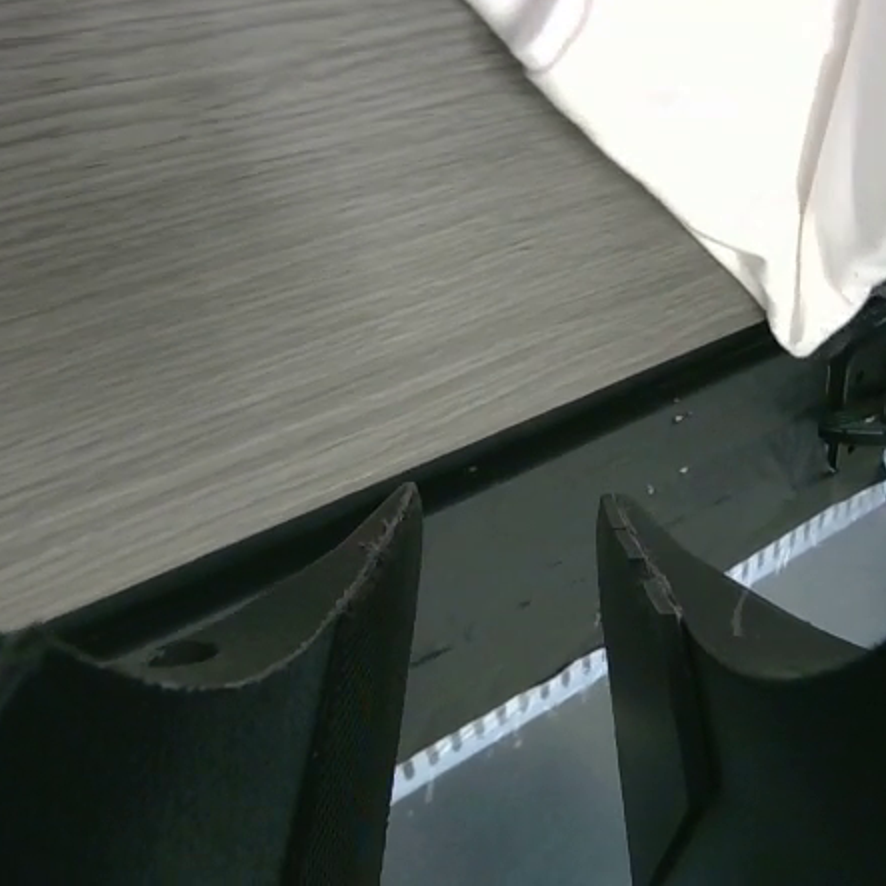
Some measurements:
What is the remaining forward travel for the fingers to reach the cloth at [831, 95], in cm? ~19.9 cm
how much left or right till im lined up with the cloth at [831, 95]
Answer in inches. right by 4.7 in
